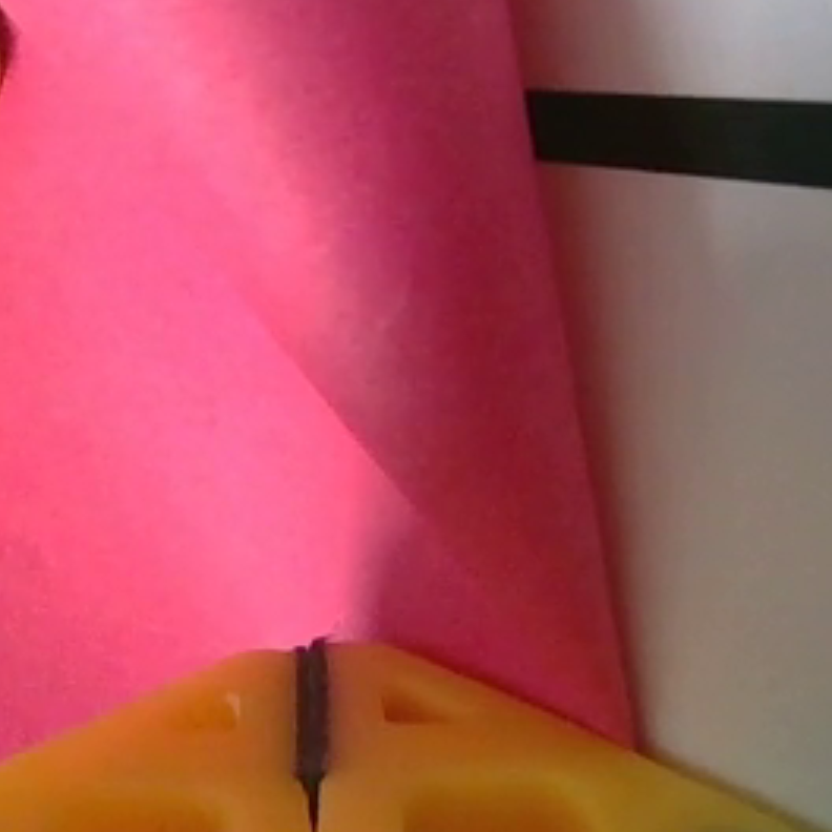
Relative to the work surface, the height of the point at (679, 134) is 0.000m.
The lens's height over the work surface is 0.052m.
